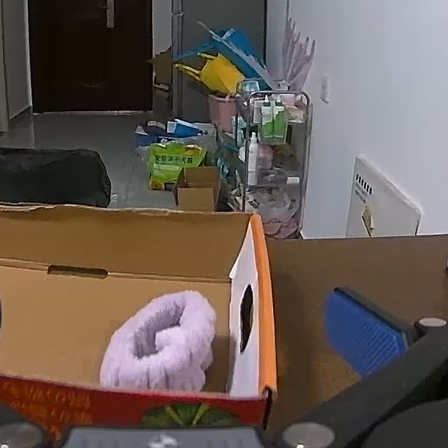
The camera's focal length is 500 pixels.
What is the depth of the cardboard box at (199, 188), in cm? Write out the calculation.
Real size ≈ 19.4 cm
Edge pixels: (175, 187), (220, 189)
Size in the image = √((220 - 175)² + (189 - 187)²) = 45 px
Depth = focal length × real size / size in the image = 500 × 19.4 / 45 = 215.6 cm
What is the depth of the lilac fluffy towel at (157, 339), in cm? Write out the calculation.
Real size ≈ 6.1 cm
Edge pixels: (111, 337), (212, 343)
Size in the image = √((212 - 111)² + (343 - 337)²) = 101 px
Depth = focal length × real size / size in the image = 500 × 6.1 / 101 = 30.2 cm
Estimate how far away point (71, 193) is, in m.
1.200
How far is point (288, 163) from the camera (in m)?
2.002
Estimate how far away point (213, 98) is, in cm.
264.1
